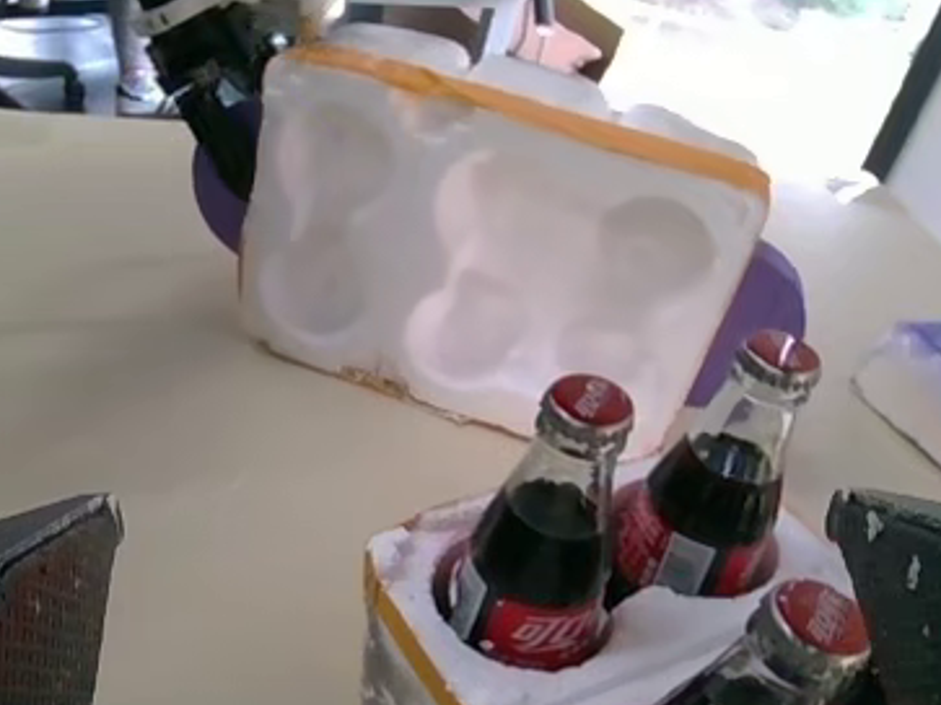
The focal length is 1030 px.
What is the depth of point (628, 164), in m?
0.47
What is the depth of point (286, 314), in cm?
57.7
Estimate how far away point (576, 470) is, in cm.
31.6
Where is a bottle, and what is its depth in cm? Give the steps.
Location: (696, 524)
Opposite edges: (682, 592), (736, 354)
Size in pixels = √((736 - 682)² + (592 - 354)²) = 244 px
True size ≈ 9.1 cm
Distance = focal length × true size / size in pixels = 1030 × 9.1 / 244 = 38.4 cm
